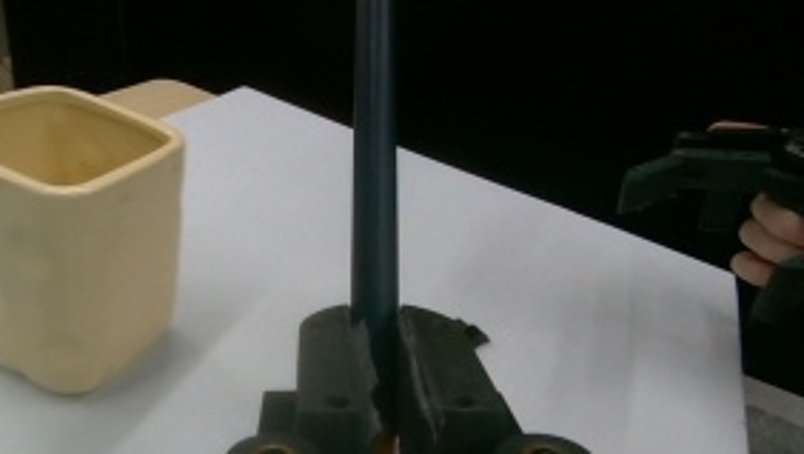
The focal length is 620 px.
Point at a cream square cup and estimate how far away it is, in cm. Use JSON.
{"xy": [49, 167], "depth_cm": 30.0}
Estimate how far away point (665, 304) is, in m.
0.467
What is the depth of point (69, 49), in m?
1.285
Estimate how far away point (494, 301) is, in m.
0.423
